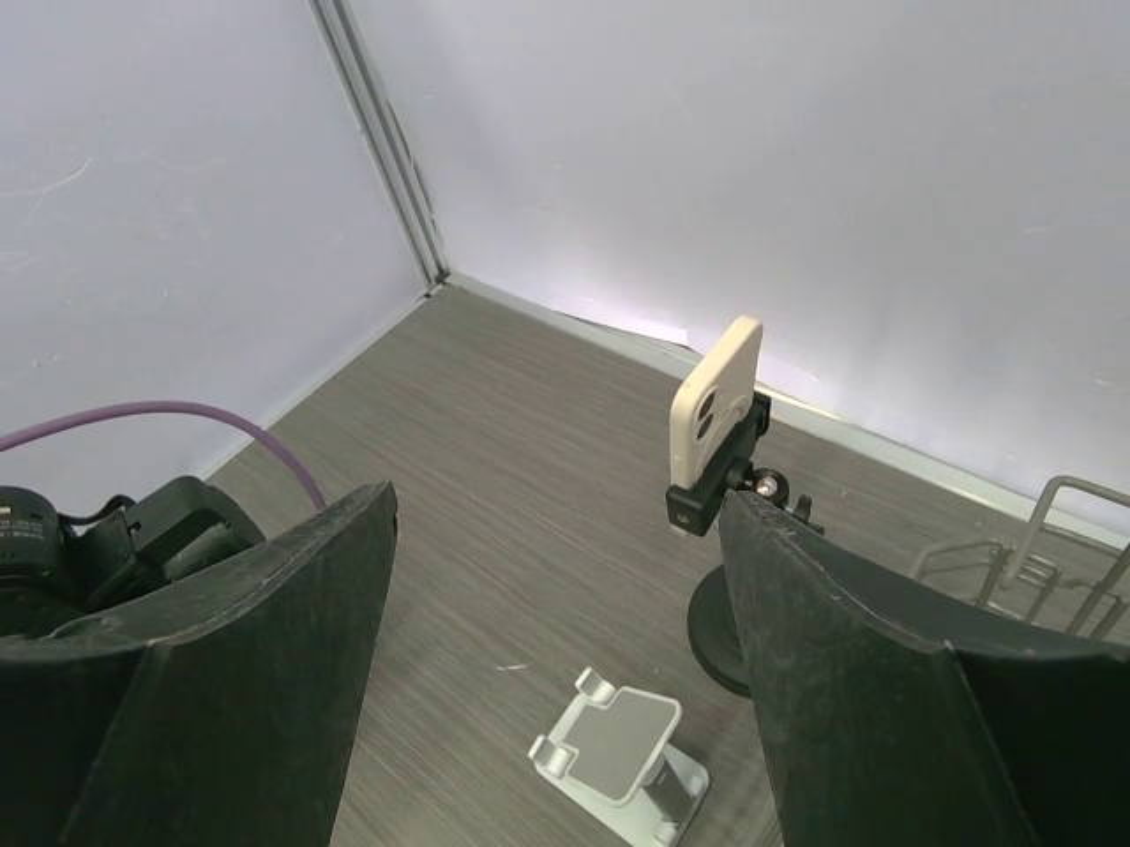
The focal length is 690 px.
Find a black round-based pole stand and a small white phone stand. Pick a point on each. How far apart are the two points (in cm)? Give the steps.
Black round-based pole stand: pixel (712, 627), depth ≈ 51.4 cm
Small white phone stand: pixel (606, 754), depth ≈ 39.2 cm
Gap in the image plane ≈ 9.3 cm
Depth gap = 51.4 - 39.2 = 12.2 cm
Total distance = √(gap in the image plane² + depth gap²) = √(9.3² + 12.2²) = 15.3 cm
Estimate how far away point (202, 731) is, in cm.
7.2
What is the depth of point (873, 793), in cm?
7.7
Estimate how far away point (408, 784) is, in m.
0.494
